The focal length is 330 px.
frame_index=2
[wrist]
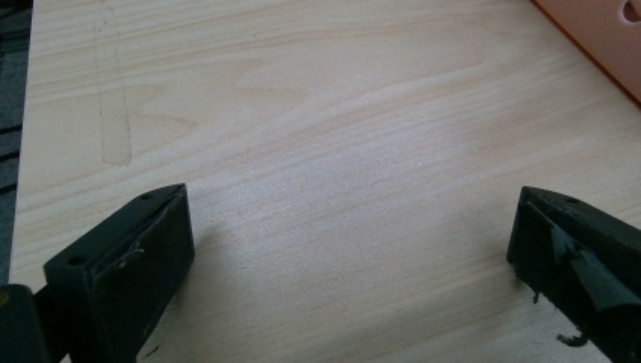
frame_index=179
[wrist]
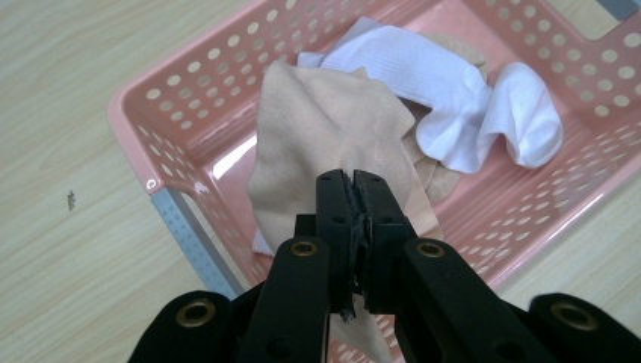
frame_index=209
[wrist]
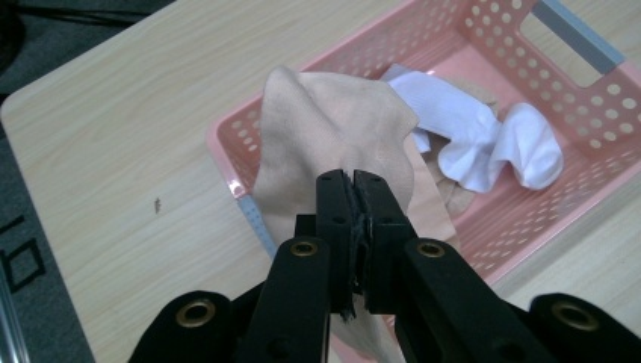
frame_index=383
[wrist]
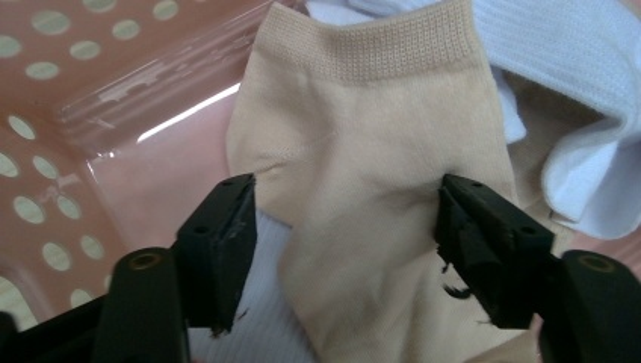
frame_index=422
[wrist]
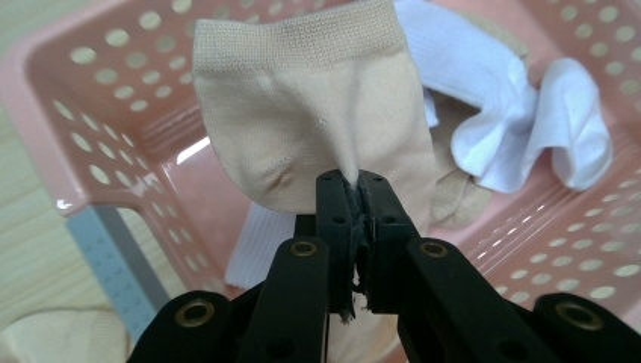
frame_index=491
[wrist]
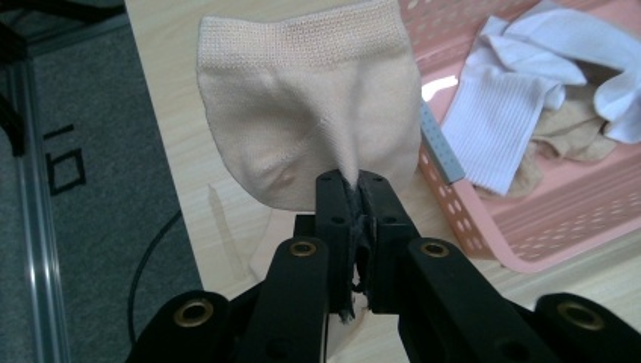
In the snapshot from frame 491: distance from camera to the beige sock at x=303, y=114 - 11 cm
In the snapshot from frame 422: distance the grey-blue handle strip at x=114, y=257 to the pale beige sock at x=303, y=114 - 8 cm
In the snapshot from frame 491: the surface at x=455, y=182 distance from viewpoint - 20 cm
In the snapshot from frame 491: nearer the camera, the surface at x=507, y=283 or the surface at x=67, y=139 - the surface at x=507, y=283
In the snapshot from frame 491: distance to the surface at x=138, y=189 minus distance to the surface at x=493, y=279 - 69 cm
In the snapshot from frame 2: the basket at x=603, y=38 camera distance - 12 cm
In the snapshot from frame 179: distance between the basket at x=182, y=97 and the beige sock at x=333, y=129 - 13 cm
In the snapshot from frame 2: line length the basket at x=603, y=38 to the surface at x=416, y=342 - 13 cm
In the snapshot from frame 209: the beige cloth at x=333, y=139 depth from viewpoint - 13 cm
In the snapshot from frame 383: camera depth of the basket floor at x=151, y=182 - 13 cm
